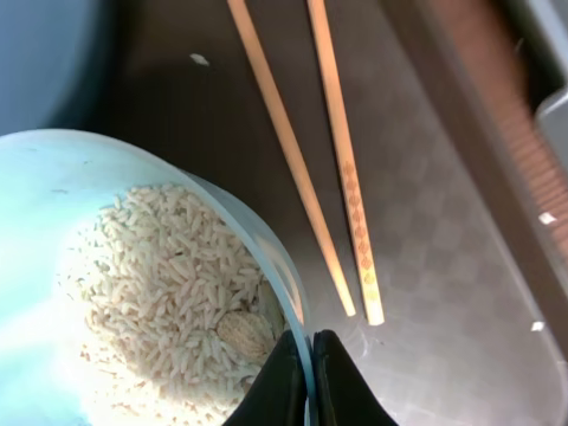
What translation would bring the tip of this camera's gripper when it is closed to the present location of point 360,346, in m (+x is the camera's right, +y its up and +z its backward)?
(0.031, -0.027, -0.078)

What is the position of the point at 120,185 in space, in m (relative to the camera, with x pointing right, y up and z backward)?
(-0.054, 0.009, -0.131)

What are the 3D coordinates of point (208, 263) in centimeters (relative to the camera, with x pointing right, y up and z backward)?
(-2.5, -1.7, -13.3)

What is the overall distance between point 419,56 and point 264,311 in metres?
0.133

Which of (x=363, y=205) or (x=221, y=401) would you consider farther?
(x=363, y=205)

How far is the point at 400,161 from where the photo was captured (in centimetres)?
17.3

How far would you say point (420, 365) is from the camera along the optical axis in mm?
171

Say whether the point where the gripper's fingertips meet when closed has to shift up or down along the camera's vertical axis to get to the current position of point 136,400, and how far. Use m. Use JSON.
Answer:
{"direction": "down", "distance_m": 0.031}

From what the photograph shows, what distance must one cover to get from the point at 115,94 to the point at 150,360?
120mm

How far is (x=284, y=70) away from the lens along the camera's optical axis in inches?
6.97

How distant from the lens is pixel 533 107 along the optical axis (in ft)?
0.556

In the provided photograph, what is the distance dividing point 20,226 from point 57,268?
0.074 ft

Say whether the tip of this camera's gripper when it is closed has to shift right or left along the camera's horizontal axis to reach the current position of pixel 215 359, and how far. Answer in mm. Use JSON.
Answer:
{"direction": "left", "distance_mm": 27}

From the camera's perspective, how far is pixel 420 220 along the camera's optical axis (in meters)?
0.172

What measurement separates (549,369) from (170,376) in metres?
0.165

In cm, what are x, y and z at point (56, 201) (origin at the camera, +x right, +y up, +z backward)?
(-7.1, 0.4, -12.4)

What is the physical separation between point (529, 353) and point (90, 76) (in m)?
0.239

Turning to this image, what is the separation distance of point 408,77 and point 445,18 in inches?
1.24

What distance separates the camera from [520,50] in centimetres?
17.0

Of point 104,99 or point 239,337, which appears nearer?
point 239,337

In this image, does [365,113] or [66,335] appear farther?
[365,113]

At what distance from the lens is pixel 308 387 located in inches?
3.03

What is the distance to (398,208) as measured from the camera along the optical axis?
0.568ft

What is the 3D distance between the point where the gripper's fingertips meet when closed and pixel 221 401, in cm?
5.4

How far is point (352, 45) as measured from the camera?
17.6cm
